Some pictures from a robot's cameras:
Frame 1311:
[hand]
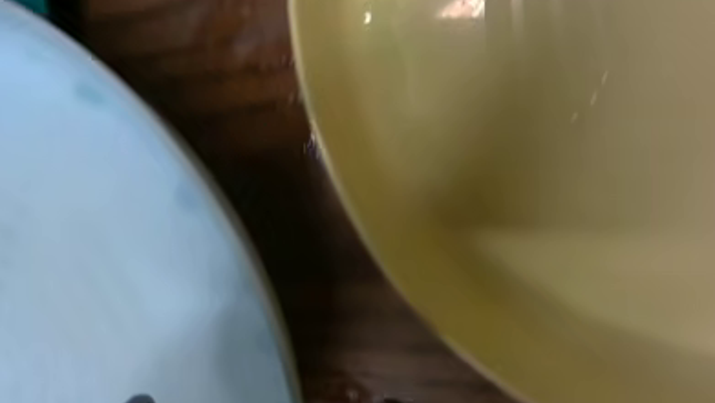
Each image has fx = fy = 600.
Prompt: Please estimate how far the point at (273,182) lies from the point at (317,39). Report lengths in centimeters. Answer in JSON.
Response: {"answer_cm": 3.4}

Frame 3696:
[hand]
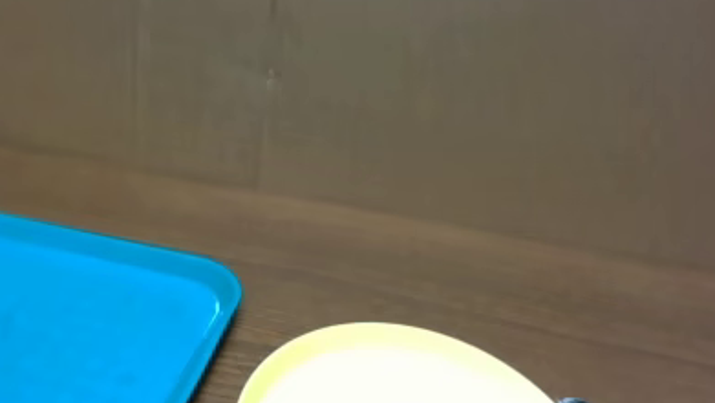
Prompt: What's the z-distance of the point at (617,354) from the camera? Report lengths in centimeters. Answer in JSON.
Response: {"answer_cm": 46.9}

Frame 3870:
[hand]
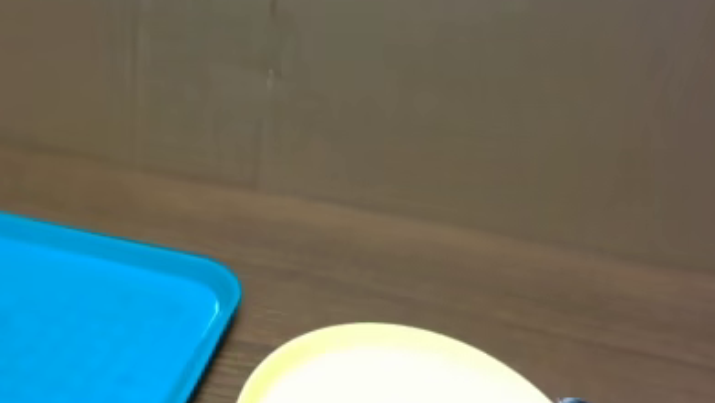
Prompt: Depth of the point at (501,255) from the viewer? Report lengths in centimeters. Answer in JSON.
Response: {"answer_cm": 59.5}

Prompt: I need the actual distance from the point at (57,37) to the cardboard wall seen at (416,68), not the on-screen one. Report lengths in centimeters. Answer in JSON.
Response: {"answer_cm": 38.6}

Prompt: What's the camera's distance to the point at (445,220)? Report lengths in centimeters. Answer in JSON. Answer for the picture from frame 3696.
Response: {"answer_cm": 64.2}

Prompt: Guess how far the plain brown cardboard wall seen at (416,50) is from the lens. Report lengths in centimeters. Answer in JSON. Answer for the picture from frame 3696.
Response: {"answer_cm": 58.2}

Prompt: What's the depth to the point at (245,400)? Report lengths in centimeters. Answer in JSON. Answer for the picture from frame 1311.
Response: {"answer_cm": 12.4}

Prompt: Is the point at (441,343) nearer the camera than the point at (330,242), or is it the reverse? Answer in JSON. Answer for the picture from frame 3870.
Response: {"answer": "point at (441,343)"}

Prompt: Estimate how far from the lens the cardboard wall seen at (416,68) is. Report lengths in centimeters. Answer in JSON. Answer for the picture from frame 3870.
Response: {"answer_cm": 58.9}

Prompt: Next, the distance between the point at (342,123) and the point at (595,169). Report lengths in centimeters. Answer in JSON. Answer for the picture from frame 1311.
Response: {"answer_cm": 5.2}

